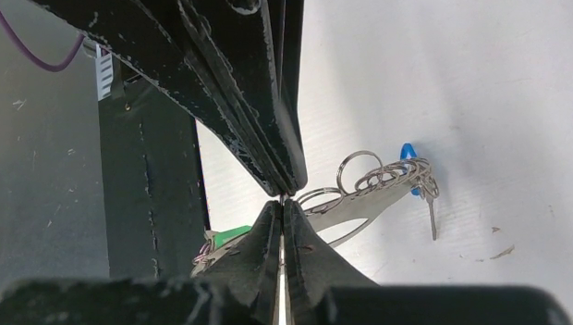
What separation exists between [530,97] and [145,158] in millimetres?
357

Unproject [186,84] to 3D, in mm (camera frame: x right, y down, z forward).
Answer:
(-27, -21, 108)

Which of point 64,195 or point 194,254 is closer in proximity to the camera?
point 194,254

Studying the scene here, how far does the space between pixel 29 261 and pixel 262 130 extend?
0.490 m

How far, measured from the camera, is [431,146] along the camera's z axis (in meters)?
0.303

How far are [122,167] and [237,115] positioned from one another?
1.190ft

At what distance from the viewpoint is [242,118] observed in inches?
4.63

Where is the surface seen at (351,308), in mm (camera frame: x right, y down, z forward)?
(5, 12, 32)

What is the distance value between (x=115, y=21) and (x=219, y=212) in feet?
0.971

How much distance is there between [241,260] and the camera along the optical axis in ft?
0.294

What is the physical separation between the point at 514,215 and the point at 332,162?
0.139 meters

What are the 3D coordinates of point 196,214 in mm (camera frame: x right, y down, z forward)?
(-87, 50, 386)

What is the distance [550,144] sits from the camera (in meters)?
0.270

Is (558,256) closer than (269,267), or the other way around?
(269,267)

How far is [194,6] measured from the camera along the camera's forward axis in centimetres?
9.0

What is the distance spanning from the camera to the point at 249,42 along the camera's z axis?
0.099 metres

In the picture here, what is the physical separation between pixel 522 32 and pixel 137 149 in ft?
1.225

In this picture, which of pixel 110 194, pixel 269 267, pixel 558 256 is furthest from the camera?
pixel 110 194

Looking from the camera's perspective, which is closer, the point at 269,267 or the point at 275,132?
the point at 269,267

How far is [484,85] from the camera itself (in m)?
0.294

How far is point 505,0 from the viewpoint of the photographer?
0.298 metres

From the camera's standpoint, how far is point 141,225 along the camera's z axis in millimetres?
412

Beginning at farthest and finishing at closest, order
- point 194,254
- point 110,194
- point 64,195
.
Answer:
point 64,195
point 110,194
point 194,254
